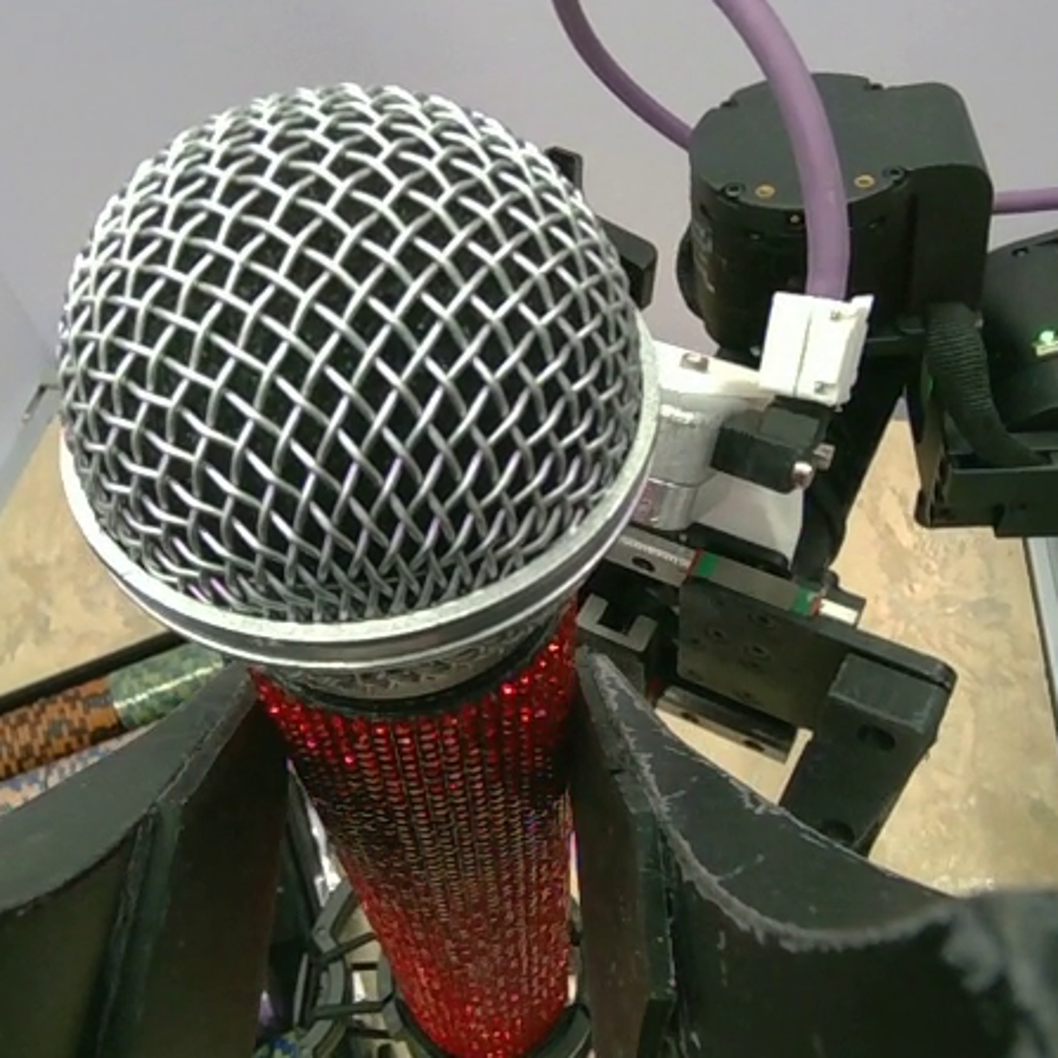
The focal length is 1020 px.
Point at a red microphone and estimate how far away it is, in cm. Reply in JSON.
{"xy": [360, 370], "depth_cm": 7.2}
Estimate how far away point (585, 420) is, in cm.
8.1
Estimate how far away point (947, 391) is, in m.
0.255
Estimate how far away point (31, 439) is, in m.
0.790
